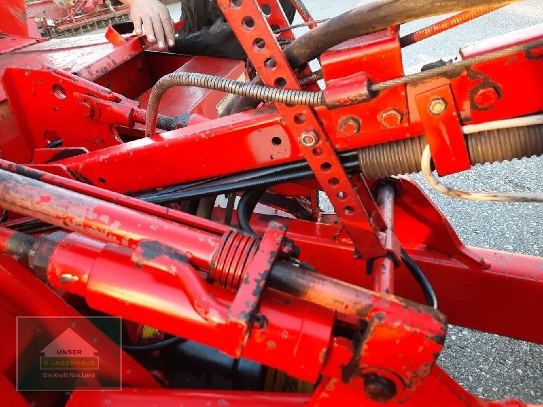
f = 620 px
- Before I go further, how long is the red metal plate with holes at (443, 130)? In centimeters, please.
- 10.6cm or so.
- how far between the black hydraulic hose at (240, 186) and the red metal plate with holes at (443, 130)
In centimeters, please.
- About 31.5cm, straight-line.
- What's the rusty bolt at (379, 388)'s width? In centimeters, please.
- About 4.2cm, judging by the image.
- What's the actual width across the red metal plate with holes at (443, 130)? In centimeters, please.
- That'd be about 4.2cm.
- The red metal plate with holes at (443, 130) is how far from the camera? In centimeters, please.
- Estimated at 77.3cm.
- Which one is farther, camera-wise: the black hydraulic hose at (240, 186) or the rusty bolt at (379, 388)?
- It would be the black hydraulic hose.
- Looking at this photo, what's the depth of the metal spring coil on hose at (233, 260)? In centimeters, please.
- Looks like 75.7cm.
